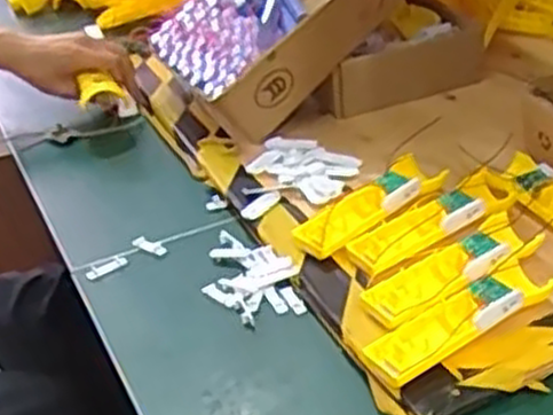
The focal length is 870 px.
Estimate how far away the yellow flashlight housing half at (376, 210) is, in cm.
80.6
